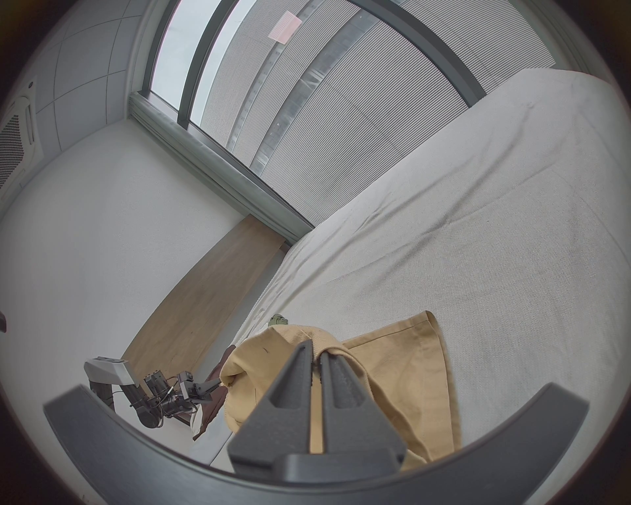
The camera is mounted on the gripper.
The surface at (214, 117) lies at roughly one hundred two centimetres from the camera.
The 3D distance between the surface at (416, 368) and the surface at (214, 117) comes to one hundred seventy-seven centimetres.
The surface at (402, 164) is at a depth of sixty-six centimetres.
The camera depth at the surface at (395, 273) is twenty-nine centimetres.
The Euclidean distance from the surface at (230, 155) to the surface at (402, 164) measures one hundred twenty-eight centimetres.
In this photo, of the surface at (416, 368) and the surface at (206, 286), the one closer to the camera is the surface at (416, 368).
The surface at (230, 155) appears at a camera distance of one hundred twenty centimetres.
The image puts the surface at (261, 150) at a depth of one hundred eleven centimetres.
